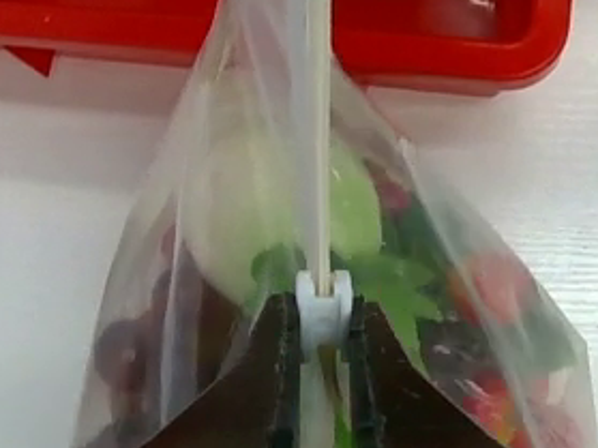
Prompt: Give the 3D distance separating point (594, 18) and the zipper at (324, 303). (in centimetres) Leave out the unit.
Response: 26.6

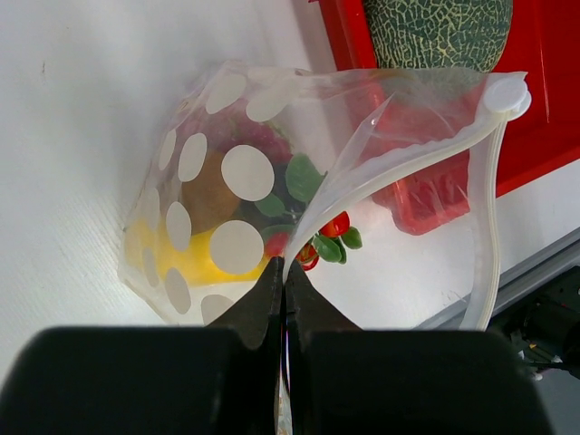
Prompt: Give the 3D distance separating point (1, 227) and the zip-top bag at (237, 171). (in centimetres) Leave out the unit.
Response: 21.7

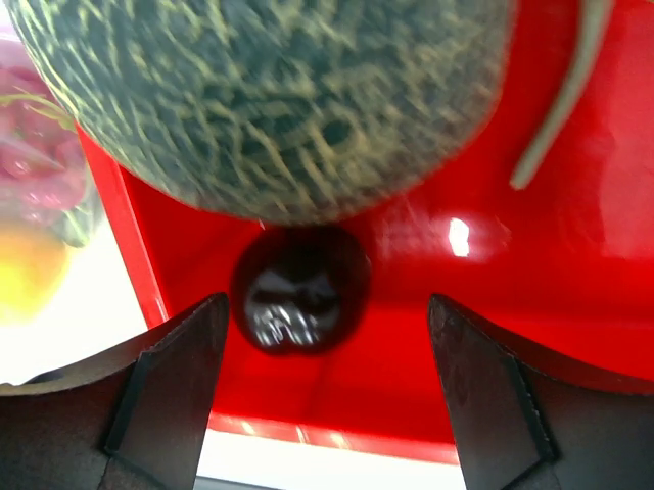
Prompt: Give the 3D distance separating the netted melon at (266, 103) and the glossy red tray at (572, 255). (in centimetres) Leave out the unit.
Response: 16.4

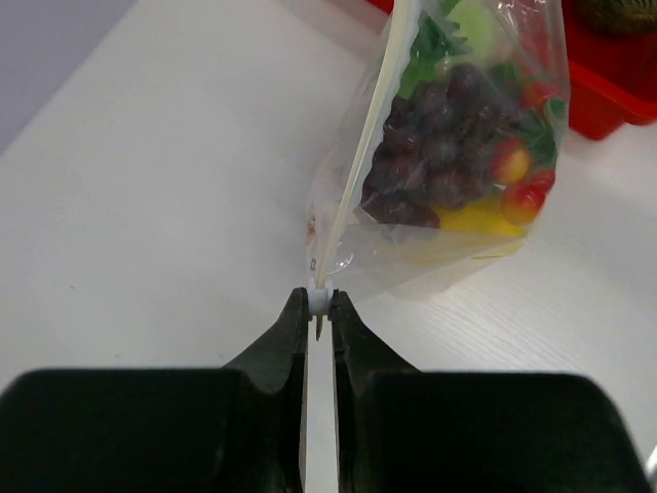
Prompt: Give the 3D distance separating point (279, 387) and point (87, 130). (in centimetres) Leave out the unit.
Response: 49.6

